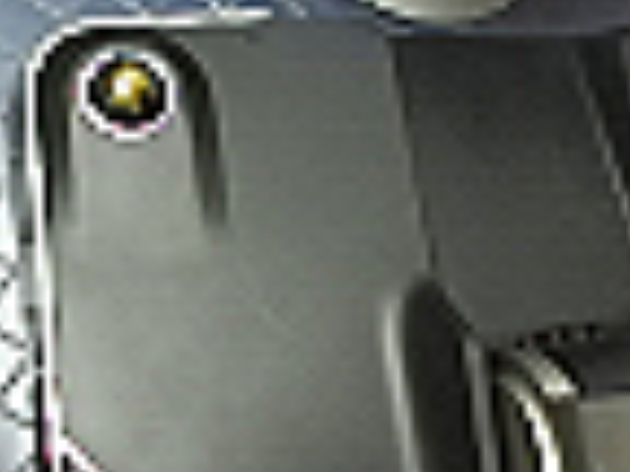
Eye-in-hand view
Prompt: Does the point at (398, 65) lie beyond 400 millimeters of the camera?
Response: yes

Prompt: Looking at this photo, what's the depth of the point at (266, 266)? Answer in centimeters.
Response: around 47.9 centimeters

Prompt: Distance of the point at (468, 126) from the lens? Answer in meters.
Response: around 0.591 meters

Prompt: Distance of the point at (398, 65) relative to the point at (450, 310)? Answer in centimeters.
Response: around 21.8 centimeters

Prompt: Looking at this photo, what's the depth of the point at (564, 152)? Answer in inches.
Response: around 23.6 inches

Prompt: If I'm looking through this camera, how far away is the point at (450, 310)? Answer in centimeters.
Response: around 46.1 centimeters

